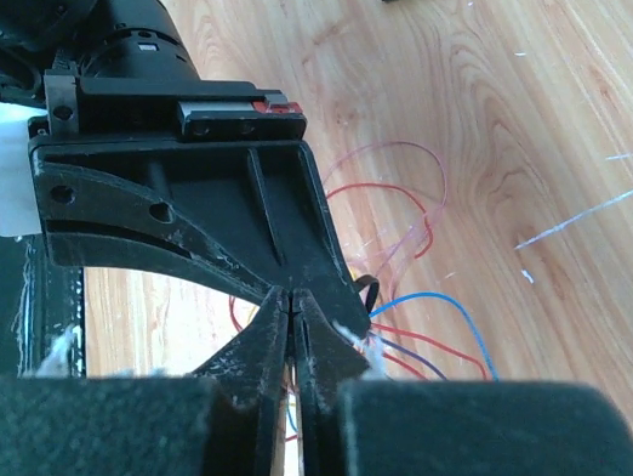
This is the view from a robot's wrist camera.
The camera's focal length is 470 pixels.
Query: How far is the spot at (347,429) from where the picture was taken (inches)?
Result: 1.3 in
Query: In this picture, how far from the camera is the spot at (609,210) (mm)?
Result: 294 mm
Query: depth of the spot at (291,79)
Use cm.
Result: 41.7 cm
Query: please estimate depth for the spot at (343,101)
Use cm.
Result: 38.9 cm
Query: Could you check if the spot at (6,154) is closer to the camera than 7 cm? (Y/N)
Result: N
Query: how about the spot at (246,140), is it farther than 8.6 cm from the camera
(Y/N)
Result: Y
